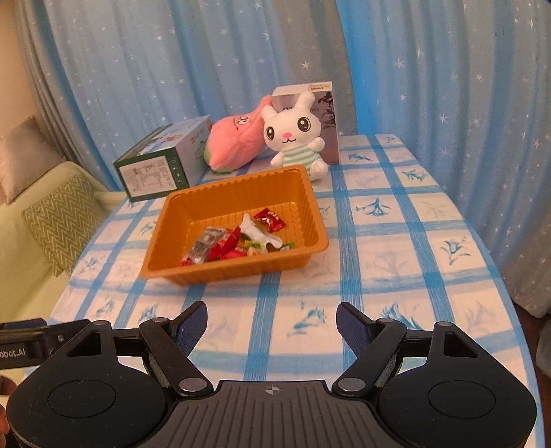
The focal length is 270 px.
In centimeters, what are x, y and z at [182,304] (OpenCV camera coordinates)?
(-14.1, 12.0, 37.9)

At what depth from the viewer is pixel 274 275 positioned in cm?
39.4

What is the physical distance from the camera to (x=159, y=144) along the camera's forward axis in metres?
0.615

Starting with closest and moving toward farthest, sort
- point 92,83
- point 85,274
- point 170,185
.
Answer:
point 85,274 < point 170,185 < point 92,83

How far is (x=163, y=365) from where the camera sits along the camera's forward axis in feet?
0.201

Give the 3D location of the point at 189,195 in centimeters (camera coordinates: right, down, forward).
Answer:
(-16.5, -5.7, 50.1)

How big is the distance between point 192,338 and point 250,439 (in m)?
0.070

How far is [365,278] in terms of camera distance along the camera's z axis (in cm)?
35.6

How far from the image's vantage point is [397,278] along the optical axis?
1.127 feet

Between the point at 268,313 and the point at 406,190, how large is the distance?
36.0 centimetres

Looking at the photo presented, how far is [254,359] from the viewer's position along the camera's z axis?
294 millimetres

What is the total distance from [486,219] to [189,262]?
972 millimetres

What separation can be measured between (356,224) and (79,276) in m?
0.575

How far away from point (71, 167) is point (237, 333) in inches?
56.63

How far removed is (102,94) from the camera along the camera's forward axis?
0.981 meters

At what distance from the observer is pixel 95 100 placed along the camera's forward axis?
1.005m

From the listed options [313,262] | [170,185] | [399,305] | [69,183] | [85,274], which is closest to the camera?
[399,305]

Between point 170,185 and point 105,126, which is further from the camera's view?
point 105,126

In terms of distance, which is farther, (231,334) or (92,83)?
(92,83)

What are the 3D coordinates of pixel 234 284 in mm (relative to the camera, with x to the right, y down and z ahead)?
(-62, 90, 395)

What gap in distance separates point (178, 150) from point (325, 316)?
1.578 ft

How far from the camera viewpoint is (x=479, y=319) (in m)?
0.258

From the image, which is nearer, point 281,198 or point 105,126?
point 281,198
